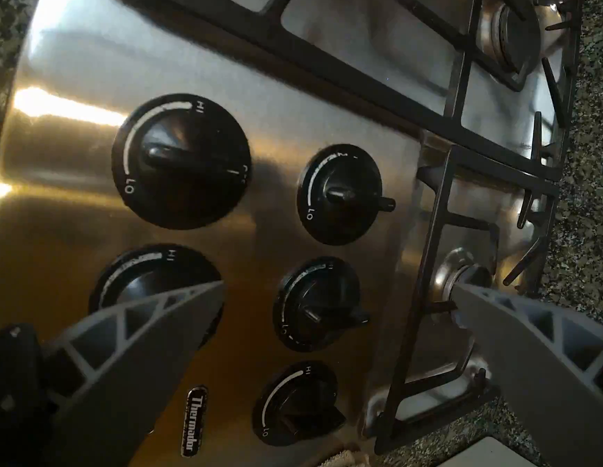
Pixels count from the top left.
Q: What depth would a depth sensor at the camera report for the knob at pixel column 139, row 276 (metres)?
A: 0.167m.
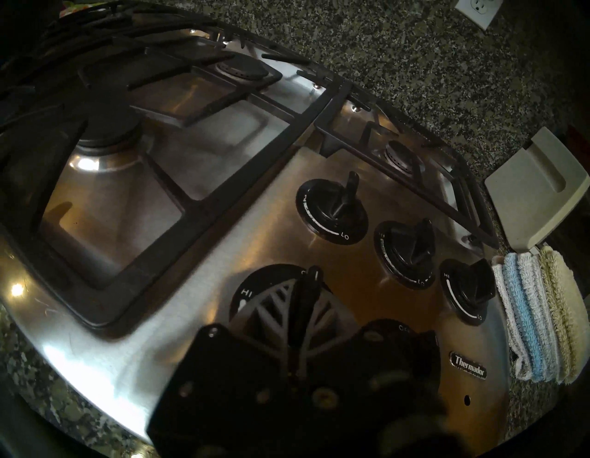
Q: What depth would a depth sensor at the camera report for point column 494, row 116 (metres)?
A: 0.361m.
